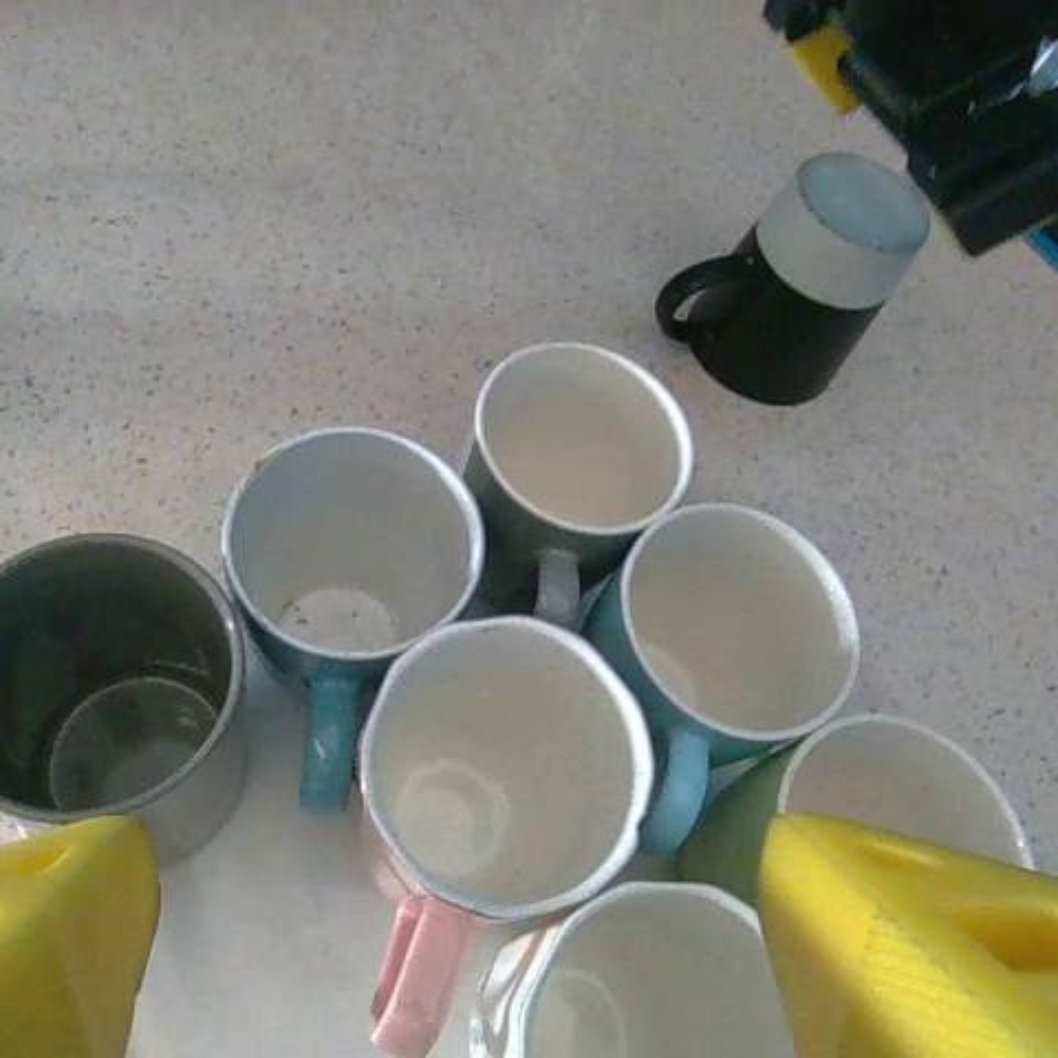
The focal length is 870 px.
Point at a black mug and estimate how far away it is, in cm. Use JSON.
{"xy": [781, 309], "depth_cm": 42.2}
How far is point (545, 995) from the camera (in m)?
0.311
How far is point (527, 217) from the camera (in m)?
0.507
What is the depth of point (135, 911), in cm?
8.8
